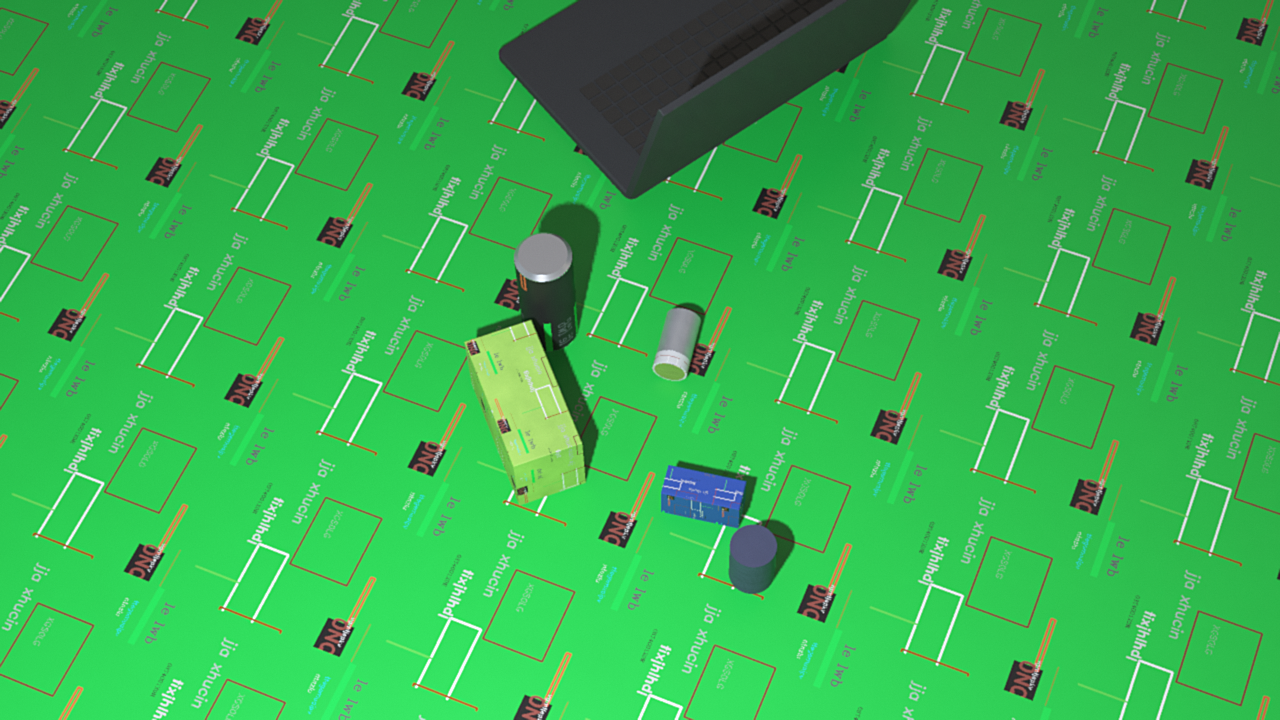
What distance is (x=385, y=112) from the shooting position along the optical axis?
2241mm

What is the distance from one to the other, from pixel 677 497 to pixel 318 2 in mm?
709

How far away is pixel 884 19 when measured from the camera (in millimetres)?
2198

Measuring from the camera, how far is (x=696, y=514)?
1995 mm

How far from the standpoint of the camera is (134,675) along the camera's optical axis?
1.940 metres

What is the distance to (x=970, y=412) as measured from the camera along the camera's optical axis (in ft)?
6.743

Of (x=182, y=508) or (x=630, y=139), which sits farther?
(x=630, y=139)

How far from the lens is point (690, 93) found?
6.512ft

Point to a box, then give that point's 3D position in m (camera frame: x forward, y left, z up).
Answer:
[703,496], at (1.973, -0.057, -0.122)

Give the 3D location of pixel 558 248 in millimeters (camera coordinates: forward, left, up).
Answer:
(1995, 74, 101)

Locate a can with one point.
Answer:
[547, 288]

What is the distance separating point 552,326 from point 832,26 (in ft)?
1.280

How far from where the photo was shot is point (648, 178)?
7.035 ft

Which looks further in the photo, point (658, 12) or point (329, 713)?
point (658, 12)

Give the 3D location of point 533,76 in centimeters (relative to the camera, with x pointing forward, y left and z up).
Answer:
(224.5, 10.9, 29.0)

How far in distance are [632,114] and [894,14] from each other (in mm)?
281

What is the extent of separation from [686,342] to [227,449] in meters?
0.440

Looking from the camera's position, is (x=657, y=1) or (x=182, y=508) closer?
(x=182, y=508)

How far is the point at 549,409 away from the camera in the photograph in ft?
6.479
